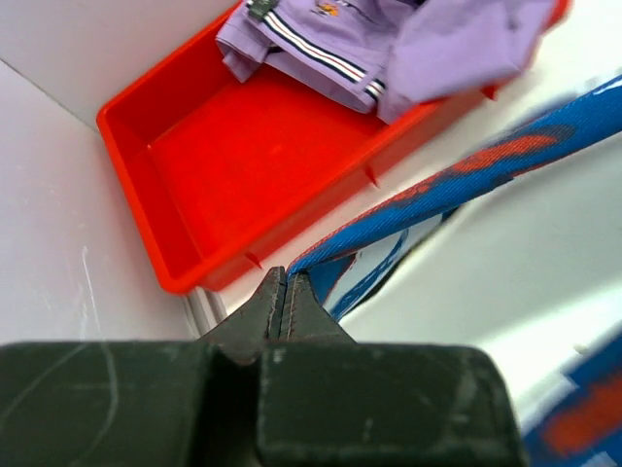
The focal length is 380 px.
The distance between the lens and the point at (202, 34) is 46.6cm.
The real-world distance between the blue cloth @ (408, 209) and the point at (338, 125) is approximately 32.4cm.
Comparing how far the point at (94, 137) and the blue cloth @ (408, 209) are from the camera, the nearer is the blue cloth @ (408, 209).
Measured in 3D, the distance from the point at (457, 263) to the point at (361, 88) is 20.2cm.
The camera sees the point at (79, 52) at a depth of 42.7cm.
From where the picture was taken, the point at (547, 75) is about 37.6cm away.
